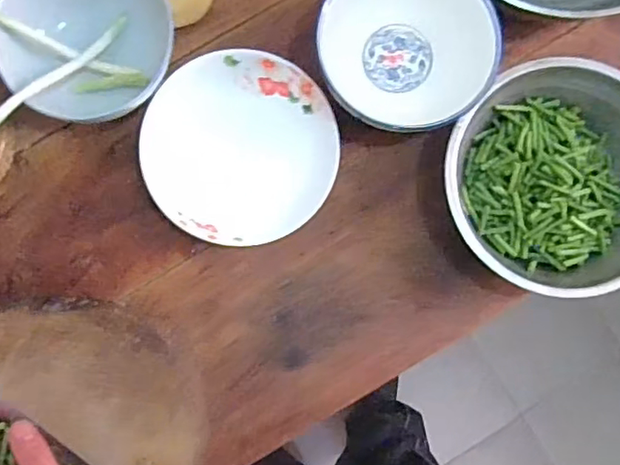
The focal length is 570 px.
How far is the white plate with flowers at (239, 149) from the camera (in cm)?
59.4
